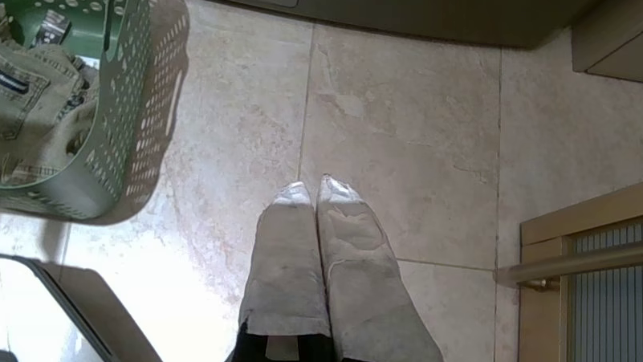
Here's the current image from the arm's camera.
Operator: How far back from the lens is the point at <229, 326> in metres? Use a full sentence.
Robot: From the lens, the point at <229, 326> is about 0.762 metres away.
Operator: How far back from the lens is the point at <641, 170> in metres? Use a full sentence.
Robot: From the lens, the point at <641, 170> is about 0.974 metres away.
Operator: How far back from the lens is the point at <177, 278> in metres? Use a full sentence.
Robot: From the lens, the point at <177, 278> is about 0.760 metres away.
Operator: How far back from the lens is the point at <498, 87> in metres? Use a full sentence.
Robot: From the lens, the point at <498, 87> is about 0.954 metres away.
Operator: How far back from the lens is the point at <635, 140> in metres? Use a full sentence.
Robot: From the lens, the point at <635, 140> is about 0.985 metres away.
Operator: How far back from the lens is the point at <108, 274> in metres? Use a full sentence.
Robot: From the lens, the point at <108, 274> is about 0.740 metres away.
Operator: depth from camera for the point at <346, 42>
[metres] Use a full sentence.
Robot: The point at <346, 42> appears at a camera distance of 0.919 metres.
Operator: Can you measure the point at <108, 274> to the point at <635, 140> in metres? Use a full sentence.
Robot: The point at <108, 274> and the point at <635, 140> sit about 0.939 metres from each other.
